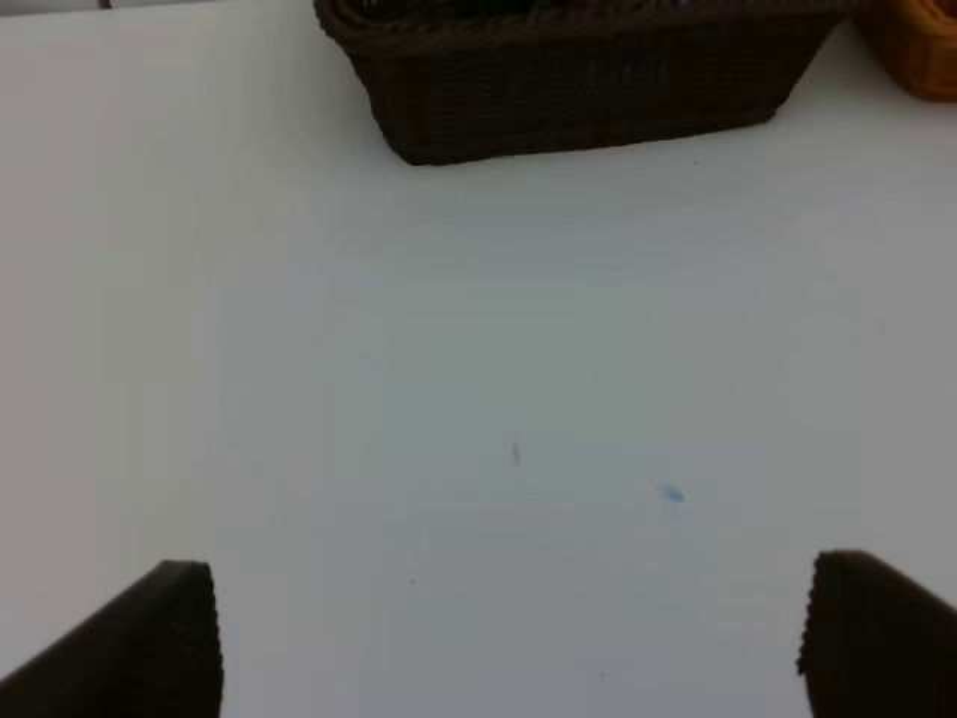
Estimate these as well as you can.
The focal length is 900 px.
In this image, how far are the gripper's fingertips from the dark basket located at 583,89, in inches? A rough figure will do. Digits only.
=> 17
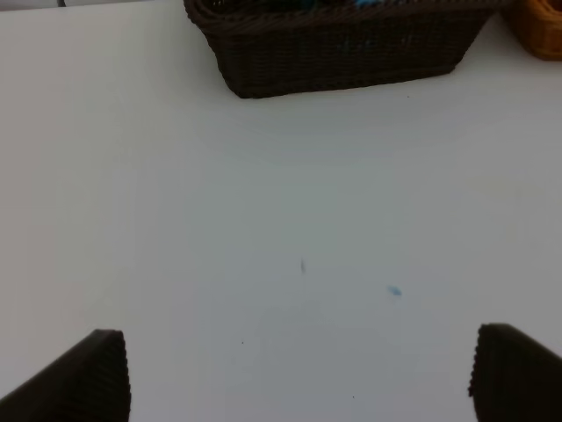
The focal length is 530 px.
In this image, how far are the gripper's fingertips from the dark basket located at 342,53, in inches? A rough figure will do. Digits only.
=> 17
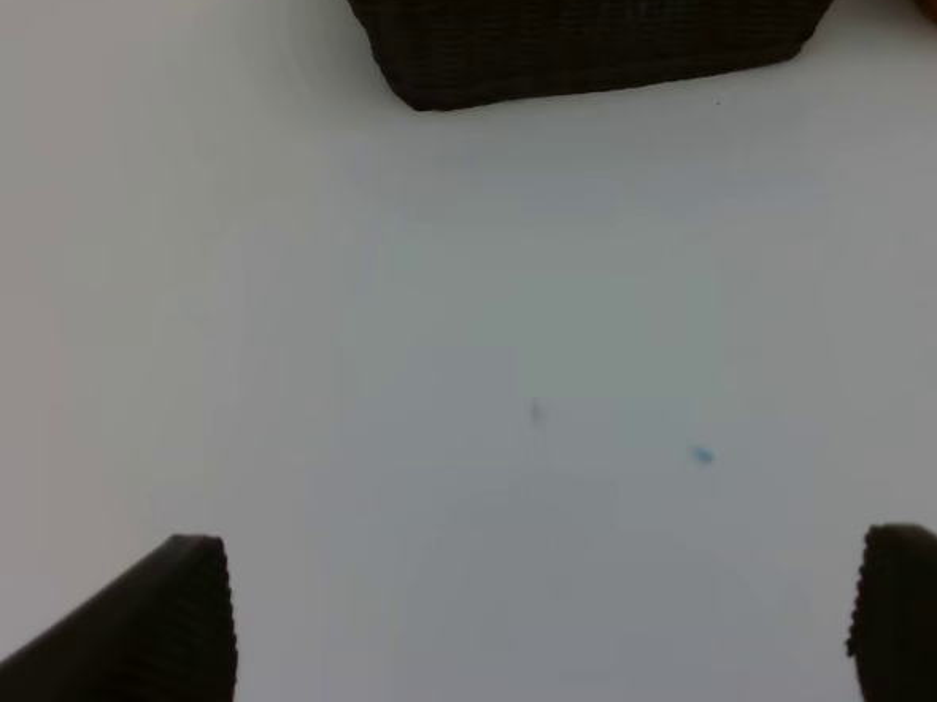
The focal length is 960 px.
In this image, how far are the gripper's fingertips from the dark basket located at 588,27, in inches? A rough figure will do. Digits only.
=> 17
